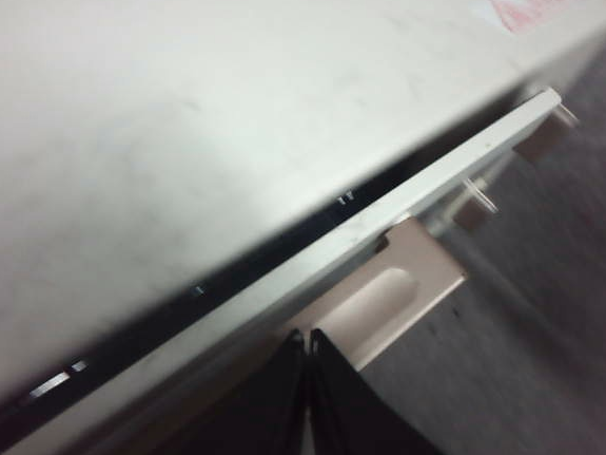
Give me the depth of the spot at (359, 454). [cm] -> 6.9cm
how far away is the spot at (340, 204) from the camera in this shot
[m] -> 0.143m
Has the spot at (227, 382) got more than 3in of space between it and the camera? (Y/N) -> Y
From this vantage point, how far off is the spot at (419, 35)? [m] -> 0.172m
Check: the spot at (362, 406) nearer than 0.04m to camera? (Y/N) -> N
